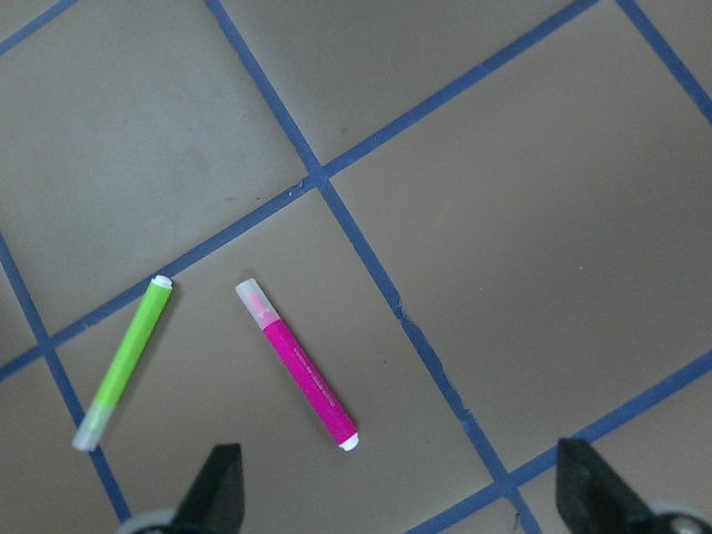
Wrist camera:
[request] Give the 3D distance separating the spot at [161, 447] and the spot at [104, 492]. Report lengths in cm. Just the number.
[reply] 5.3
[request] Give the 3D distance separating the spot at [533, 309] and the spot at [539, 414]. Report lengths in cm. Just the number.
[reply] 6.7
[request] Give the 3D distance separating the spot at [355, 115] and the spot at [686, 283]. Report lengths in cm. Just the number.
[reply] 24.5
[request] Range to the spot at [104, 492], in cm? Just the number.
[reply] 36.5
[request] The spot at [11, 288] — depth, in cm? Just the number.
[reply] 39.4
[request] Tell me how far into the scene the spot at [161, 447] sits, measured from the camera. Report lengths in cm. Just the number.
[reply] 36.3
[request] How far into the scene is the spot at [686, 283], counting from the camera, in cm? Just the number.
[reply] 32.6
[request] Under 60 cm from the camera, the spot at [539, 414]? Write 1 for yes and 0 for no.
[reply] 1
